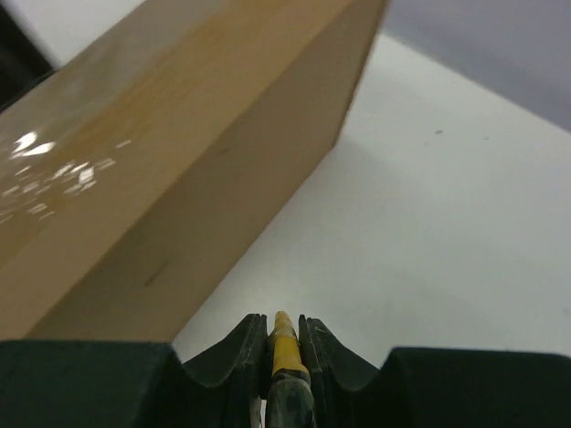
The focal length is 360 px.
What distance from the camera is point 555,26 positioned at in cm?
30.6

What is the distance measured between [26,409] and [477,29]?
1.396 ft

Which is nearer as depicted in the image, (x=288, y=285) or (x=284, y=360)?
(x=284, y=360)

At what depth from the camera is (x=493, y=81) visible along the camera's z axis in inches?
13.88

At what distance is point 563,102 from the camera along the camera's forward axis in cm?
35.1

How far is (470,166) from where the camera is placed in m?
0.321

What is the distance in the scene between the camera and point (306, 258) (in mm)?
289

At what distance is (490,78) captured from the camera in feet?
1.161

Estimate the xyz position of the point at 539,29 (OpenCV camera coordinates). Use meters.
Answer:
(0.225, -0.163, 0.315)

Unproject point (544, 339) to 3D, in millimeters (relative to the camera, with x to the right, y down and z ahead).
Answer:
(202, 98, 279)

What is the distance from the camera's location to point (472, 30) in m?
0.349

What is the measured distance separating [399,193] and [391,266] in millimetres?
65

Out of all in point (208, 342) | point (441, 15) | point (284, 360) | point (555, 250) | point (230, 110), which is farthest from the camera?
point (441, 15)

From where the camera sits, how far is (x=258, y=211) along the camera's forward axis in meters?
0.237

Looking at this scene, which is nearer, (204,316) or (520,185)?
(204,316)

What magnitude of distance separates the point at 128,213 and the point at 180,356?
18.3 cm

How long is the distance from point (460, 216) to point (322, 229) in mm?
120

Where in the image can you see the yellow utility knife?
(283,348)
